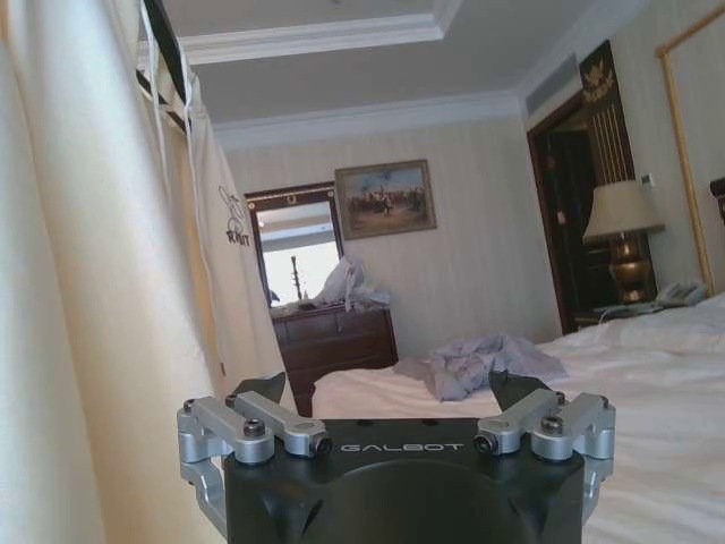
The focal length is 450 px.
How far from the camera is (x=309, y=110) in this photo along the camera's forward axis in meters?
3.678

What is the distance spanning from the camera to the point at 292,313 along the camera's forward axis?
3215mm

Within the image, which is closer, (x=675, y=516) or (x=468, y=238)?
(x=675, y=516)

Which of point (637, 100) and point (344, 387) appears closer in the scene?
point (344, 387)

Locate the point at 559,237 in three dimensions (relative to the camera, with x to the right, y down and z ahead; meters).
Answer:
(1.668, -0.352, 3.840)

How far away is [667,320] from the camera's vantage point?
1.578 metres

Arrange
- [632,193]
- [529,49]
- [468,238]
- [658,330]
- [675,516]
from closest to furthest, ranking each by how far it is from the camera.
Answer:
1. [675,516]
2. [658,330]
3. [632,193]
4. [529,49]
5. [468,238]

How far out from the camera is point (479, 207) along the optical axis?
392.1 centimetres

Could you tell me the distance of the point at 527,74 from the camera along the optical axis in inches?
145.40

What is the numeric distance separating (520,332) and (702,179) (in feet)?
6.238

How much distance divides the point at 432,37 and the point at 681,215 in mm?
1866

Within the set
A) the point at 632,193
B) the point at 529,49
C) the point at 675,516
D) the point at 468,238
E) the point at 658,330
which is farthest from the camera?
the point at 468,238

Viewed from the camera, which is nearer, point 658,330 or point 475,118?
point 658,330

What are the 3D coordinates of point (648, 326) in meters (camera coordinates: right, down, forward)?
(0.979, 0.168, 1.535)

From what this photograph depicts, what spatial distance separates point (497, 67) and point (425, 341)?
2.285 meters

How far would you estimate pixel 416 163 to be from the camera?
386.7 cm

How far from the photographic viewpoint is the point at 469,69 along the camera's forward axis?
3.458m

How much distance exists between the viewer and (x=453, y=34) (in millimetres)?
2919

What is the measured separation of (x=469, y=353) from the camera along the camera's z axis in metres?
1.400

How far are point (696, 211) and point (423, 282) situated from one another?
1.970 meters

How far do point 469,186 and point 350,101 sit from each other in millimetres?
1247

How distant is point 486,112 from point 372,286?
6.413 feet

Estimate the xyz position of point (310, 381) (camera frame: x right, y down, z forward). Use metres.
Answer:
(-0.389, 0.738, 3.198)
